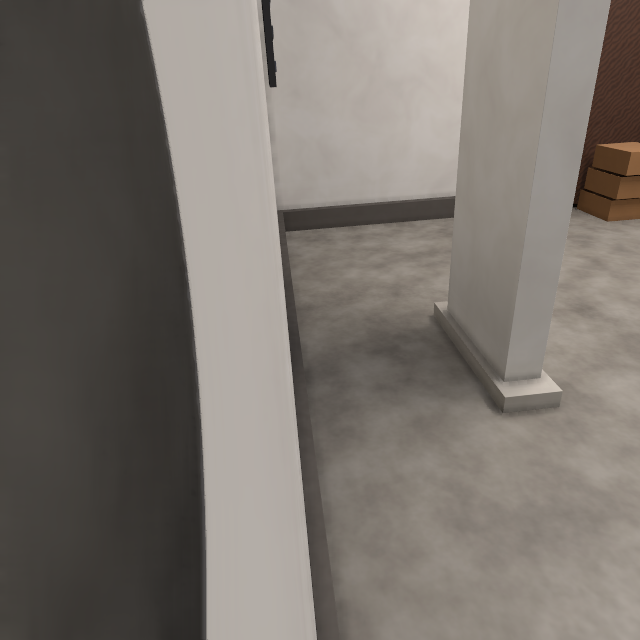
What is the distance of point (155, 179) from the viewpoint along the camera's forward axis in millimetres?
707

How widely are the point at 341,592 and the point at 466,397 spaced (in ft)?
3.335

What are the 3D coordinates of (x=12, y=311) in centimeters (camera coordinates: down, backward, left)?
(-0.5, -30.6, 19.6)

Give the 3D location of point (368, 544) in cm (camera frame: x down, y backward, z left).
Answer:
(67.4, -144.3, -14.6)

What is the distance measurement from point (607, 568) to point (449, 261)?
7.920ft

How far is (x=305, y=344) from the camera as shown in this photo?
2.526 m

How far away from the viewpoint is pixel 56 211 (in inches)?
14.99

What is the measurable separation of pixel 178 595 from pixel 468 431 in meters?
1.457

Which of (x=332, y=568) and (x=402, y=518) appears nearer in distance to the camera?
(x=332, y=568)

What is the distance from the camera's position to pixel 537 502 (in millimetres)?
1546

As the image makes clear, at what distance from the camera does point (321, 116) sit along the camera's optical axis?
13.183 ft

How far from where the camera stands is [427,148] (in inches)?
166.32

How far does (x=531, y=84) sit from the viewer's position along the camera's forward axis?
157.6cm

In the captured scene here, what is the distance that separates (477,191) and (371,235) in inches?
81.02

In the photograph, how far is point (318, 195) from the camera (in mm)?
4312

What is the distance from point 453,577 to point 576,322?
174.2 centimetres

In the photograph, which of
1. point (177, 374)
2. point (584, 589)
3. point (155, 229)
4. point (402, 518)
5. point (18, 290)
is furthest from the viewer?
point (402, 518)

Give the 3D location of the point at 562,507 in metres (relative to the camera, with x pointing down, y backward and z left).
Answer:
(0.594, -1.523, -0.768)

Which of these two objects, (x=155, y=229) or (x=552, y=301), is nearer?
(x=155, y=229)

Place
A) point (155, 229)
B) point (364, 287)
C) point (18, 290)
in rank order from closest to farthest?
point (18, 290)
point (155, 229)
point (364, 287)

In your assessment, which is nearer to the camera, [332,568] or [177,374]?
[177,374]

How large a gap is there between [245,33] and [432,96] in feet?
14.484

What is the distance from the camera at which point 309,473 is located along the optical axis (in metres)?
1.469
